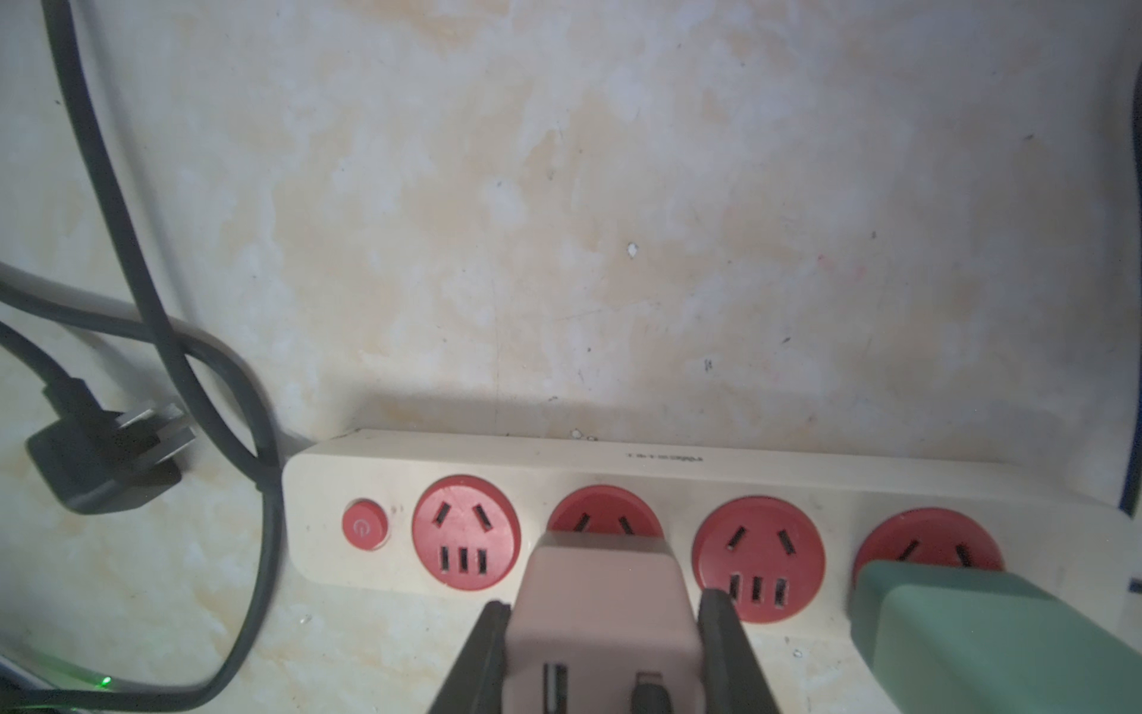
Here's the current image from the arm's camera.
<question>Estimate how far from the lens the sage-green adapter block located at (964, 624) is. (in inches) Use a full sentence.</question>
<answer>The sage-green adapter block located at (964, 624) is at a depth of 3.5in.</answer>
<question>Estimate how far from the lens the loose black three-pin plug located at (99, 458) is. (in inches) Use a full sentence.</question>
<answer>The loose black three-pin plug located at (99, 458) is at a depth of 5.8in.</answer>
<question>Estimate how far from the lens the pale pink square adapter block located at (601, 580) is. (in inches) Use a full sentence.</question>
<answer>The pale pink square adapter block located at (601, 580) is at a depth of 3.6in.</answer>
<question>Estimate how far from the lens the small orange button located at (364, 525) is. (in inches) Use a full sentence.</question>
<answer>The small orange button located at (364, 525) is at a depth of 5.1in.</answer>
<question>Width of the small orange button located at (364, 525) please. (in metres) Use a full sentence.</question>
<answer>The real width of the small orange button located at (364, 525) is roughly 0.015m.</answer>
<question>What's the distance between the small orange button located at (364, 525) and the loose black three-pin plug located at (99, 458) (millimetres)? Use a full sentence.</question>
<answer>The loose black three-pin plug located at (99, 458) lies at a distance from the small orange button located at (364, 525) of about 109mm.</answer>
